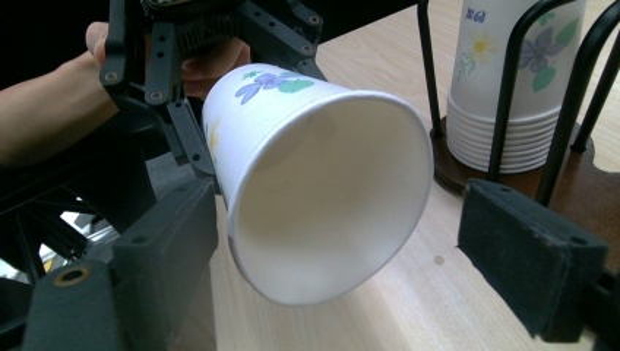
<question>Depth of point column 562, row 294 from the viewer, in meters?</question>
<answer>In this image, the depth of point column 562, row 294 is roughly 0.063 m.</answer>
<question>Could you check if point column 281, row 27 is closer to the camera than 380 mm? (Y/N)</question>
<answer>Y</answer>
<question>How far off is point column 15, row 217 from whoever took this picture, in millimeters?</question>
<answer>From where the picture was taken, point column 15, row 217 is about 1106 mm away.</answer>
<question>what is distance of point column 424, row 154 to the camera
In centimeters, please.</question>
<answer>Measured from the camera, point column 424, row 154 is 9.6 cm away.</answer>
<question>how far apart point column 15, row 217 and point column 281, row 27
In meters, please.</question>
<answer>The distance of point column 15, row 217 from point column 281, row 27 is about 1.402 m.</answer>
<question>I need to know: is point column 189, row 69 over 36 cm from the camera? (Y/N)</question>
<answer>N</answer>
